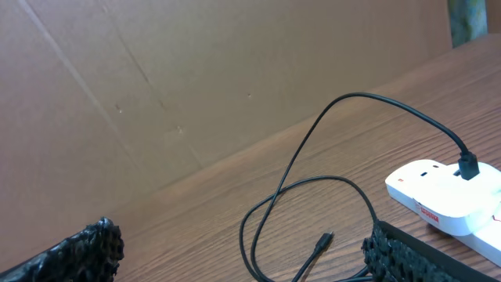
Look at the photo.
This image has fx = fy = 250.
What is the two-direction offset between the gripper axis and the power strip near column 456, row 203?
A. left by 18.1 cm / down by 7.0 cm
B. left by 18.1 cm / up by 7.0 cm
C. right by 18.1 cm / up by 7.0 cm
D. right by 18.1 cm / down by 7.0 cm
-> D
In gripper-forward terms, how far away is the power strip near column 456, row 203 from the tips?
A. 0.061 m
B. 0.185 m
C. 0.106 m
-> C
